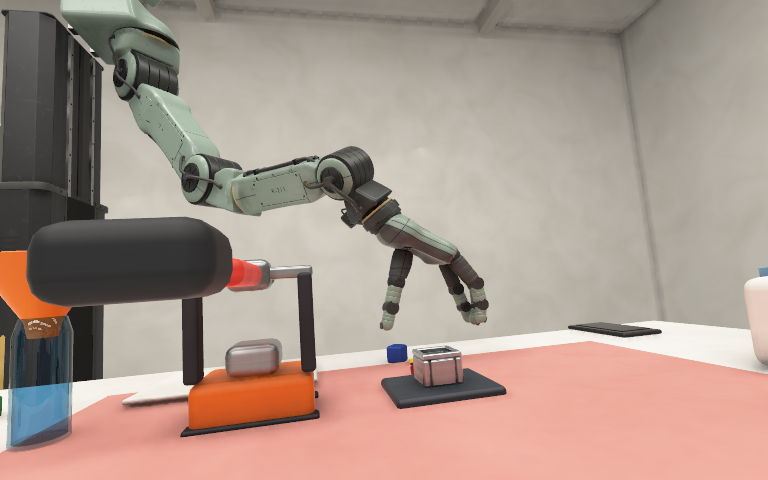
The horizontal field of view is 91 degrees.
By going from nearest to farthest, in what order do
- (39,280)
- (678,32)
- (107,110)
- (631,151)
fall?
1. (39,280)
2. (107,110)
3. (678,32)
4. (631,151)

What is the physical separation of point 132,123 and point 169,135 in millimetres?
2359

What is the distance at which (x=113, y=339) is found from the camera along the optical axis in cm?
249.2

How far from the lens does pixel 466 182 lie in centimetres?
309.5

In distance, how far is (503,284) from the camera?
119.85 inches

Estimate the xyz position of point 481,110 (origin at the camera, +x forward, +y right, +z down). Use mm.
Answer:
(3202, 821, -1090)

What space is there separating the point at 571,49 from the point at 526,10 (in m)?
0.61

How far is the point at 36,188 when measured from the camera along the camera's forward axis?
76.1 centimetres

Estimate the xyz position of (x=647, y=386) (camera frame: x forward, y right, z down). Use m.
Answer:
(0.375, 0.260, 0.144)

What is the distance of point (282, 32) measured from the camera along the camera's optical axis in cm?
296.5

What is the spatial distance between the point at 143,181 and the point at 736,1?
4.26 m

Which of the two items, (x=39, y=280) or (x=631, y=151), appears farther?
(x=631, y=151)

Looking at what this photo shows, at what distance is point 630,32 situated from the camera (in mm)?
3447

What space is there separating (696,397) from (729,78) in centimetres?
341.6

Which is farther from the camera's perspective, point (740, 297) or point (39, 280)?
point (740, 297)

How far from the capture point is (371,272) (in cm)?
286.0

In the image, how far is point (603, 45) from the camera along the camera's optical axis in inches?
138.61

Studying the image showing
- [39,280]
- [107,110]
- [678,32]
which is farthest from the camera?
[678,32]

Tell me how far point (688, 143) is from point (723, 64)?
1.849 feet

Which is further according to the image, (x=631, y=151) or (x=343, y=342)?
(x=631, y=151)

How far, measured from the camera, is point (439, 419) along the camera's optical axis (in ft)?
1.07

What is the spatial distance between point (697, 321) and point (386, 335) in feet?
8.00

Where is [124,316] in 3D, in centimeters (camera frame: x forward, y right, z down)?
(252.0, -172.0, 50.7)
